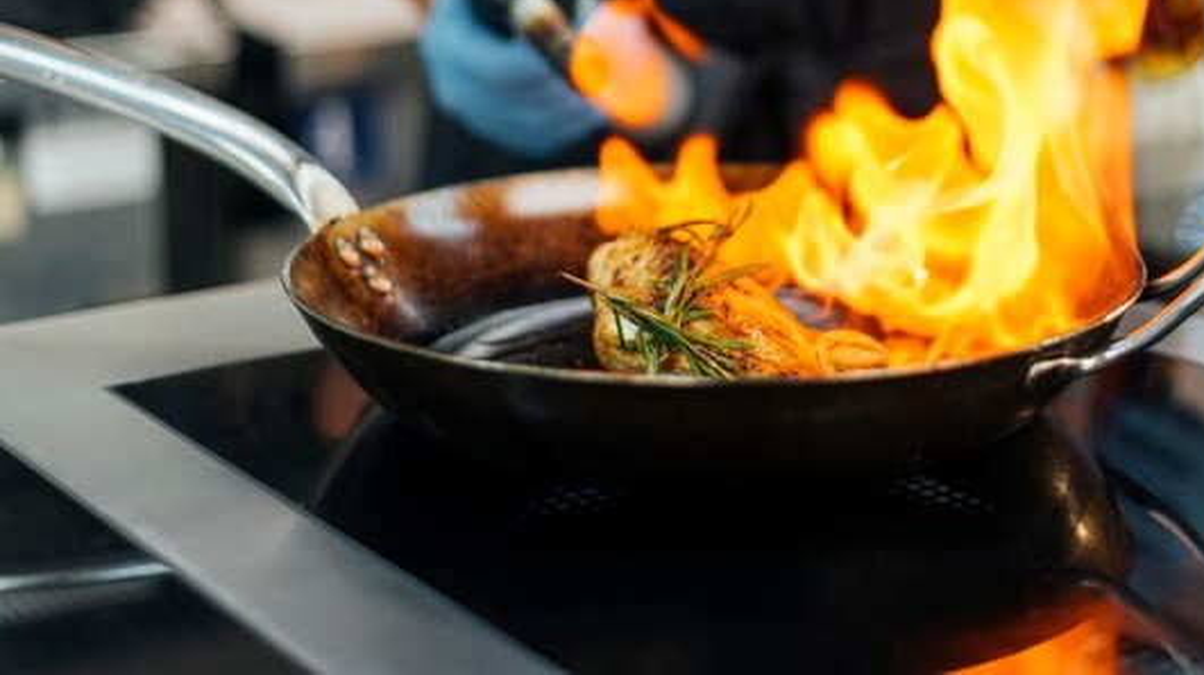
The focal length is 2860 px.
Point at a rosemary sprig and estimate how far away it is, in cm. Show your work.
Position in the image: (681, 302)
Edges: (647, 370), (744, 204)
Span in pixels = √((744 - 647)² + (370 - 204)²) = 192 px
True span ≈ 6.1 cm
Distance from the camera = focal length × true span / span in pixels = 2860 × 6.1 / 192 = 90.9 cm
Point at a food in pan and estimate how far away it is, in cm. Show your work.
Position in the image: (704, 311)
Edges: (572, 279), (885, 363)
Span in pixels = √((885 - 572)² + (363 - 279)²) = 324 px
True span ≈ 10.4 cm
Distance from the camera = focal length × true span / span in pixels = 2860 × 10.4 / 324 = 91.8 cm
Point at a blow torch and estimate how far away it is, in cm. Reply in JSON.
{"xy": [586, 39], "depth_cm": 128.1}
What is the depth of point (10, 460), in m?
0.917
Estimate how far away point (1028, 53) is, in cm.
105.5
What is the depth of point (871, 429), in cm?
83.7
